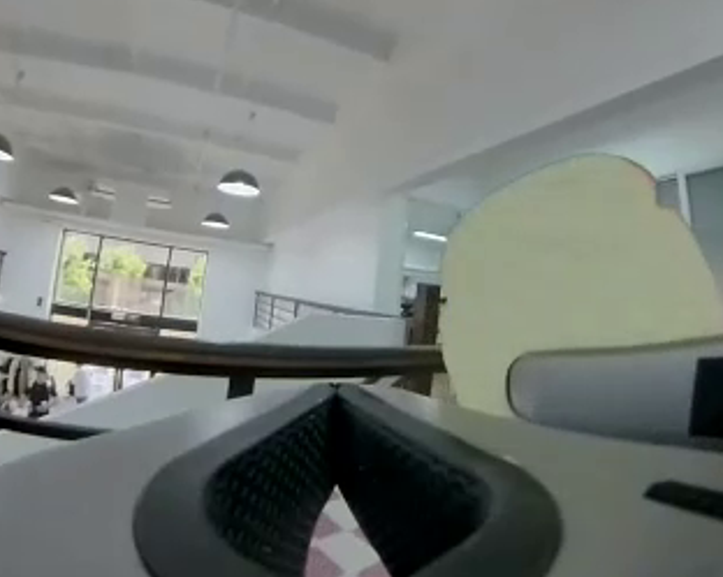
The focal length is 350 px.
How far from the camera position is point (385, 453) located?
9.0 centimetres

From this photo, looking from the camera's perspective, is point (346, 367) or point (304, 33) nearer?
point (346, 367)

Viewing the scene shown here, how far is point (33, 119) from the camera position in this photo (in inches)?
141.49

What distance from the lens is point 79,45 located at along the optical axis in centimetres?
262.7

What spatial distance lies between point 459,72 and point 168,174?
17.547 ft

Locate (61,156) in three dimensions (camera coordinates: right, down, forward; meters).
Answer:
(-5.397, -2.157, 4.680)

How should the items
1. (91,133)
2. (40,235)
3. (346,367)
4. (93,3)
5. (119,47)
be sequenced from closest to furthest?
(346,367), (93,3), (119,47), (91,133), (40,235)

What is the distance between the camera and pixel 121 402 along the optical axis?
1849mm

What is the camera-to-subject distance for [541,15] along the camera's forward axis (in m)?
1.653

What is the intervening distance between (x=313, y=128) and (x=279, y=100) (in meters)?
0.716

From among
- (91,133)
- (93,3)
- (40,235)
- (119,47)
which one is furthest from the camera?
(40,235)

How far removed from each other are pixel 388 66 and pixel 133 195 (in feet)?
16.401

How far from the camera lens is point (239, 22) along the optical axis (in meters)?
2.567

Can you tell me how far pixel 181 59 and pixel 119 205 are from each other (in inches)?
133.35

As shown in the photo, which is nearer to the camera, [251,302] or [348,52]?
[348,52]

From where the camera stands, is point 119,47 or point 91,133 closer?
point 119,47

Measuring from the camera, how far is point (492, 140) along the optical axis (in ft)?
6.899

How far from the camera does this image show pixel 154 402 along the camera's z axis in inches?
76.02

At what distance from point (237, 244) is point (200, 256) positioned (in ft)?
2.362

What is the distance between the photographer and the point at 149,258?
5.670m

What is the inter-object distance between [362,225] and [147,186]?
4403 mm

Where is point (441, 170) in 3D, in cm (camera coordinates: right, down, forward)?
(64.9, -92.4, 264.1)

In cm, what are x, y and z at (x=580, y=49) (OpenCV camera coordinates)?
(124.5, -124.5, 147.7)
